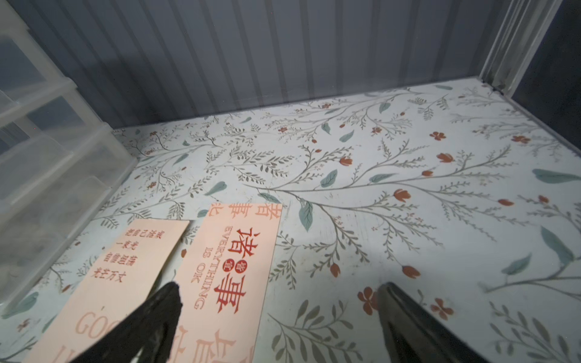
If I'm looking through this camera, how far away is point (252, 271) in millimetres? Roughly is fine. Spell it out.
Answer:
one hundred eighty-six millimetres
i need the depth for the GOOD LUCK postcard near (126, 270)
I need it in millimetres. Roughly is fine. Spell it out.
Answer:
two hundred twelve millimetres
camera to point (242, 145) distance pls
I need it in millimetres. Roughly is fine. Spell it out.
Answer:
three hundred thirty-four millimetres
